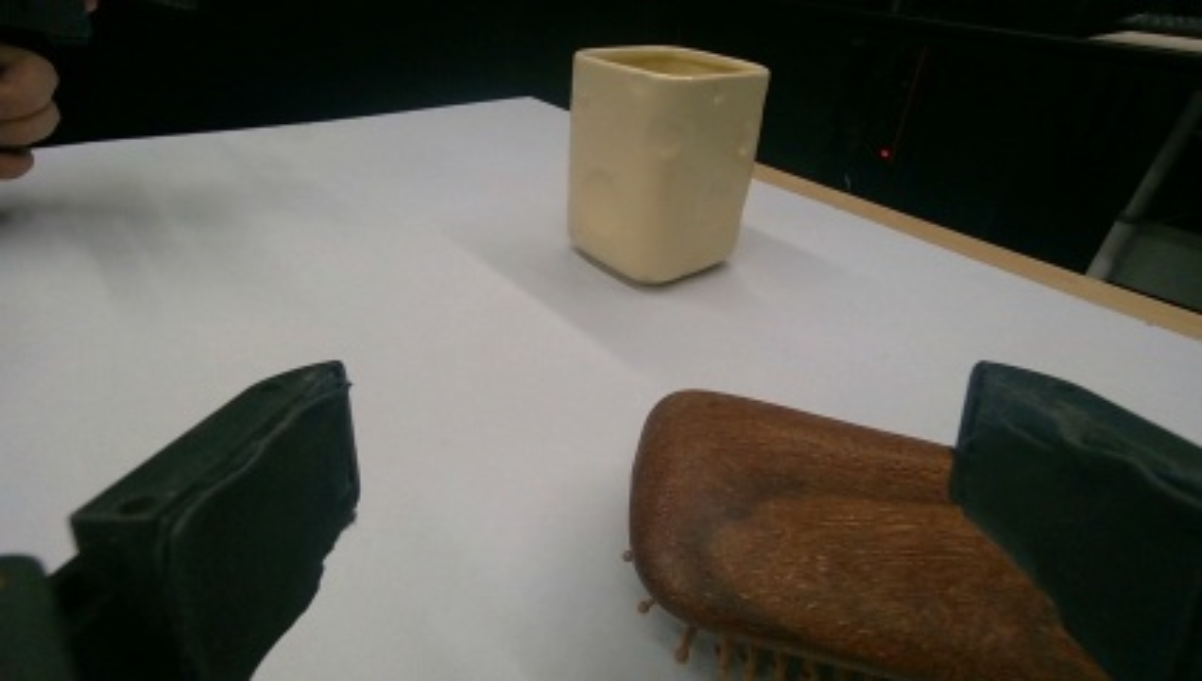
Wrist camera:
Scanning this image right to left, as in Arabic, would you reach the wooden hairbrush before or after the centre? before
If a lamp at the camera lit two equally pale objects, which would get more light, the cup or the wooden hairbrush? the wooden hairbrush
